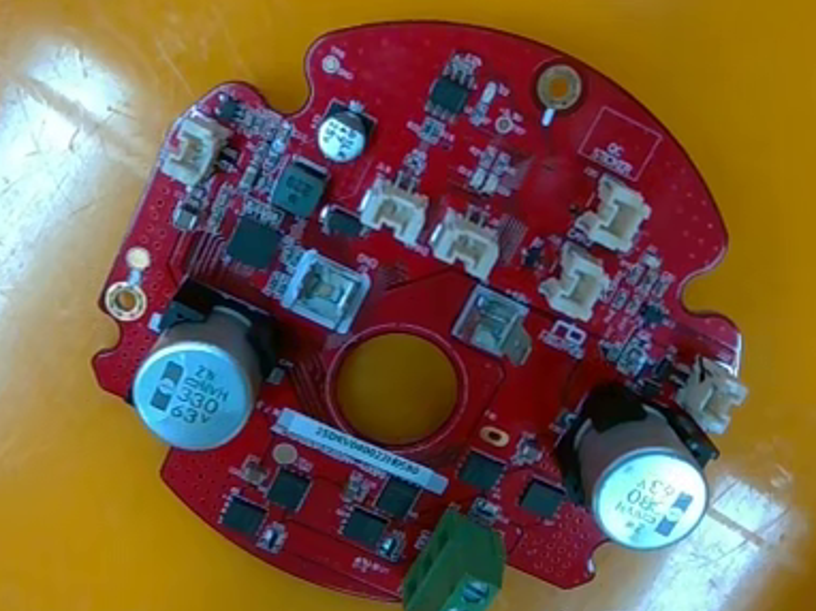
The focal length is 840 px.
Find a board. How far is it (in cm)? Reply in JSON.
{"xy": [406, 319], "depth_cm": 12.3}
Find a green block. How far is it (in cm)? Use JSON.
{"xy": [451, 599], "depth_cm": 12.0}
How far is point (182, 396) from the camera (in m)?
0.11
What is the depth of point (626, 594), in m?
0.14
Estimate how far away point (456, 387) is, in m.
0.13
